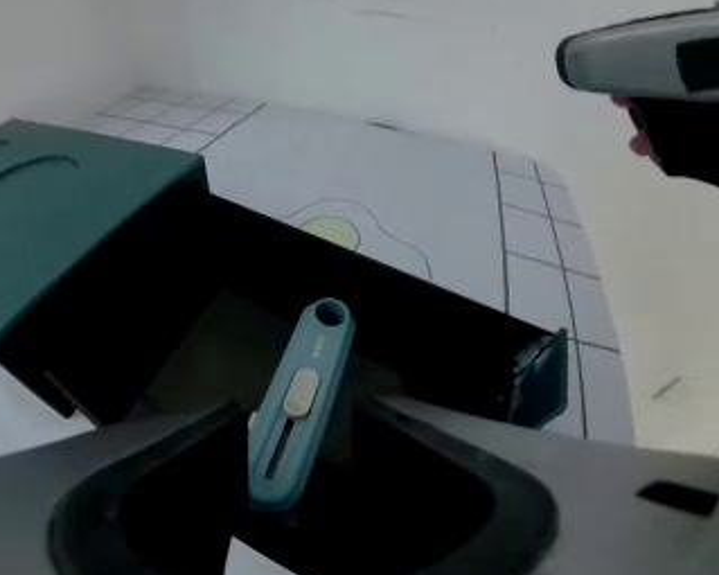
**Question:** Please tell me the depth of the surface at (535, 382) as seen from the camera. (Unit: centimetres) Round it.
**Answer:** 15 centimetres

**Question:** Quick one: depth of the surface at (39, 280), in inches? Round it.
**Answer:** 4 inches

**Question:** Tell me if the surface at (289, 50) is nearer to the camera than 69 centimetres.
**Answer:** Yes

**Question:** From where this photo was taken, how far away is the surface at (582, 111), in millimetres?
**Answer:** 319 millimetres

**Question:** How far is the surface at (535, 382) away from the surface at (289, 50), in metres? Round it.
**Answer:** 0.41 metres

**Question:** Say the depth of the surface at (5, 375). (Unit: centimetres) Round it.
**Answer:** 12 centimetres

